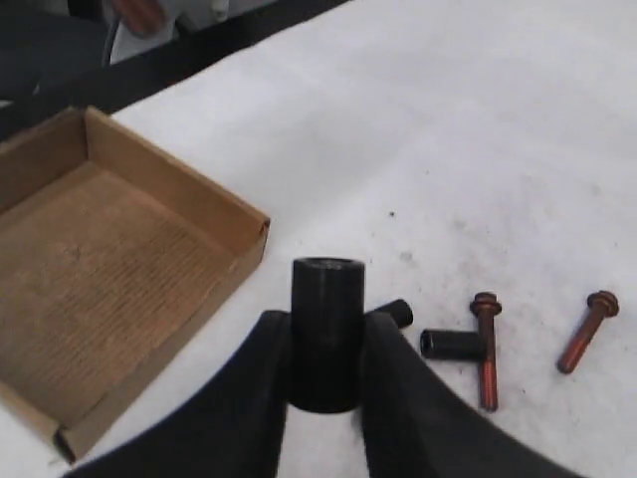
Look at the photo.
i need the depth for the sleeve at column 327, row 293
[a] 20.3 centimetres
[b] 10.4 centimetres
[b]
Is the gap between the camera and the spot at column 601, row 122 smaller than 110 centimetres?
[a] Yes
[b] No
[a]
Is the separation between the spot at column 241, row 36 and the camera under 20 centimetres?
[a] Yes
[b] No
[b]
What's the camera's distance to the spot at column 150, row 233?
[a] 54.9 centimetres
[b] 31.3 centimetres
[b]
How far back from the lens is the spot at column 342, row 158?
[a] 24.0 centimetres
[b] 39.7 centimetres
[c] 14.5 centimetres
[b]
